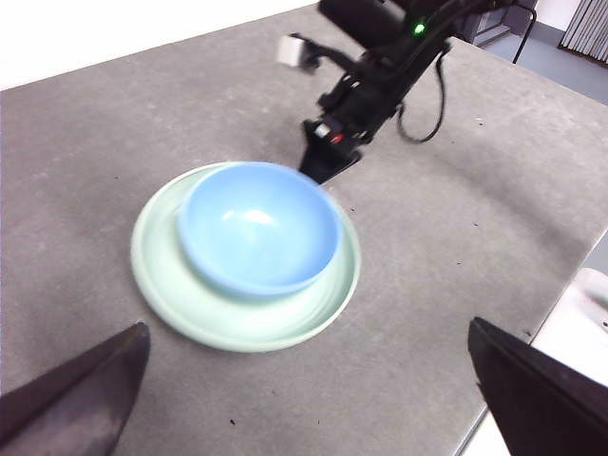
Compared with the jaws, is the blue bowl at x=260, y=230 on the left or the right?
Relative to the end effector, the blue bowl at x=260, y=230 falls on the left.
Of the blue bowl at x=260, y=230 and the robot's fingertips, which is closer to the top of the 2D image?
The blue bowl at x=260, y=230 is closer to the top edge than the robot's fingertips.
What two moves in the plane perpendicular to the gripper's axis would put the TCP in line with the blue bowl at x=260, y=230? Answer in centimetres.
Aligning the claw with the blue bowl at x=260, y=230 in the end effector's frame takes 5.5cm left and 9.1cm down.
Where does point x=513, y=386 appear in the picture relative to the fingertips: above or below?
Point x=513, y=386 appears below the fingertips in the picture.
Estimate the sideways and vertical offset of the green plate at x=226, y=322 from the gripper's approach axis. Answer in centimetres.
The alignment correction needed for the green plate at x=226, y=322 in the end effector's frame is 7.6cm left and 14.1cm down.
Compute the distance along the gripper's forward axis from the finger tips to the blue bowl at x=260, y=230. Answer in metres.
The axial distance from the jaws to the blue bowl at x=260, y=230 is 0.322m.
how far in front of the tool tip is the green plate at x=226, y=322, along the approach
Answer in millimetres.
Projected onto the approach axis, the distance from the fingertips to the green plate at x=226, y=322 comes to 225mm.
